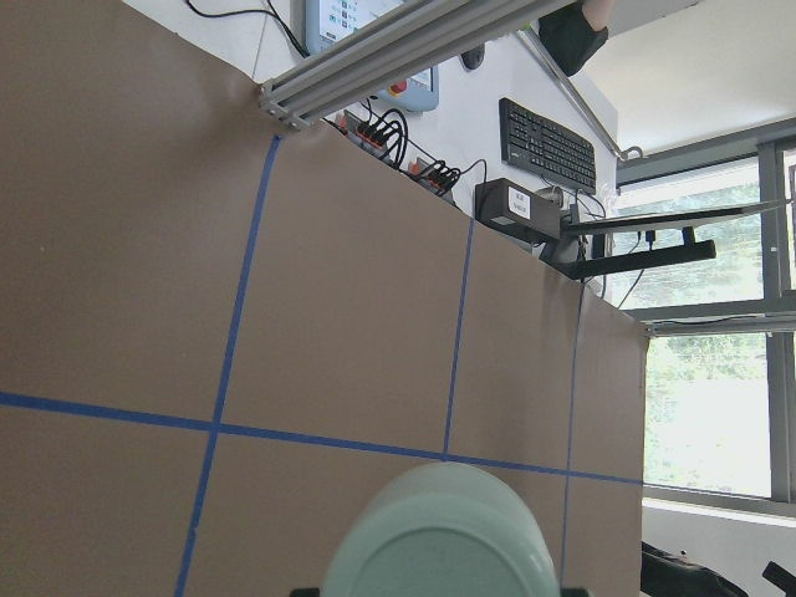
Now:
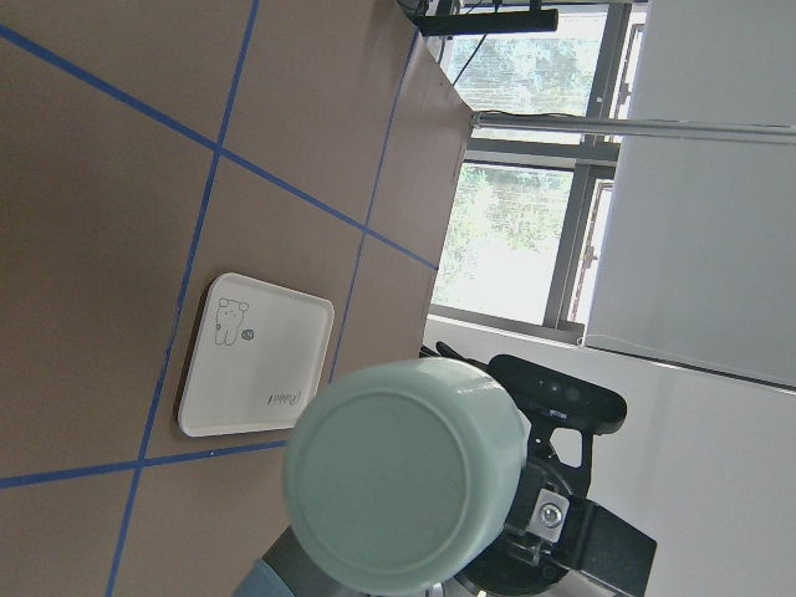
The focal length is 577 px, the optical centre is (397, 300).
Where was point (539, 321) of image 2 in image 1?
[766, 493]
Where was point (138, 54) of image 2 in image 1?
[386, 413]
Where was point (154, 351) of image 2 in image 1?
out of view
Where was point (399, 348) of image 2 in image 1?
[619, 578]
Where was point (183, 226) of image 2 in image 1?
hidden
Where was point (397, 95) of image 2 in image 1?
[575, 344]
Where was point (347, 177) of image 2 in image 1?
[545, 434]
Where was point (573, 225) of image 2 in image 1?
[780, 382]
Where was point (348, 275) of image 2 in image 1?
[561, 522]
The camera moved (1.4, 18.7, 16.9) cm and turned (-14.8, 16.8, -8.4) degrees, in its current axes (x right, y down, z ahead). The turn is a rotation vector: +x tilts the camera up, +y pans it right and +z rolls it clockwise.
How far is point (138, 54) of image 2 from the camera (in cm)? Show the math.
In image 1: (386, 413)
Lens distortion: small
Corrected for the turn = (386, 413) rotated by (14.8, -16.8, 8.4) degrees = (206, 248)
Parallax in y = 248 - 54 = 194 px
Pixels from centre = 248 - 300 = -52 px
Depth = (focal length * move down - pixels from centre * move ahead) / parallax = (577 * 18.7 - (-52) * 16.9) / 194 = (10789.9 - (-878.8)) / 194 = 11668.7 / 194 = 60.1 cm
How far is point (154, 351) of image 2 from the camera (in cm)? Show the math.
In image 1: out of view, so can't triangulate
Depth by eye ~ 69.3 cm
